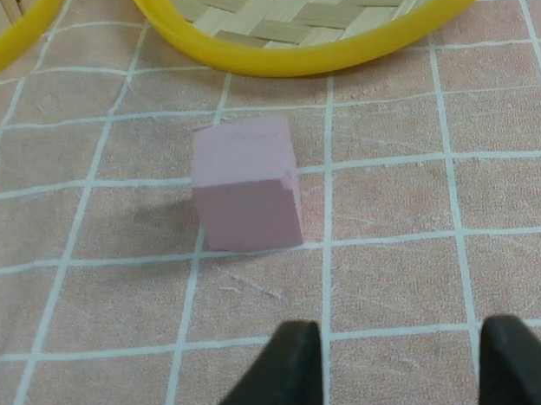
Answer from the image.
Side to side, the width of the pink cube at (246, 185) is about 0.04 m.
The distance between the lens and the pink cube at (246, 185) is 0.27 m.
